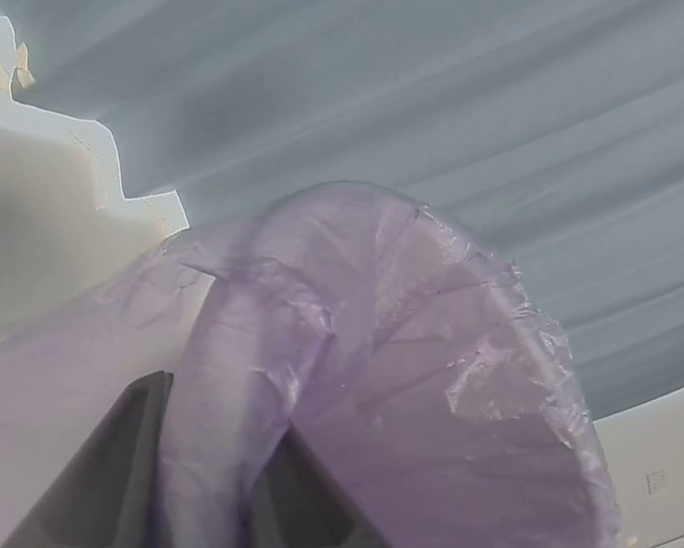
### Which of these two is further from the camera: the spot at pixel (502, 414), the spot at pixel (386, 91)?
spot at pixel (386, 91)

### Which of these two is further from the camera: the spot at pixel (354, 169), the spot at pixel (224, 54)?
spot at pixel (354, 169)

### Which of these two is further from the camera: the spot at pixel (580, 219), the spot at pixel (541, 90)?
spot at pixel (580, 219)

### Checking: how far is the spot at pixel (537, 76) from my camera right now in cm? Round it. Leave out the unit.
55

